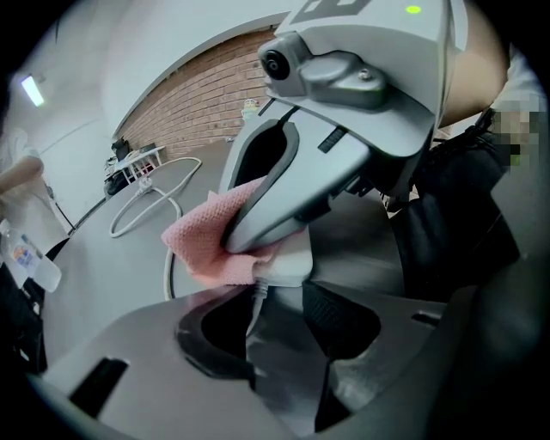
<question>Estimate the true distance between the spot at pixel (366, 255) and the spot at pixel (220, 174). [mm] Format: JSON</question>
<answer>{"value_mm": 347}</answer>
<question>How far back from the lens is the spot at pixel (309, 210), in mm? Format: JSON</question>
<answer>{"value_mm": 79}</answer>
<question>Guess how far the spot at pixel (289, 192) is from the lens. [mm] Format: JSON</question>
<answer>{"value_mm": 74}</answer>
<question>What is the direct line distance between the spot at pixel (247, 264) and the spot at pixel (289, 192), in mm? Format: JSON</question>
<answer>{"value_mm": 63}</answer>
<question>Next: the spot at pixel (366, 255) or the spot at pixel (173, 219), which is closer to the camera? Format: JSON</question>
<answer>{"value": "spot at pixel (366, 255)"}</answer>
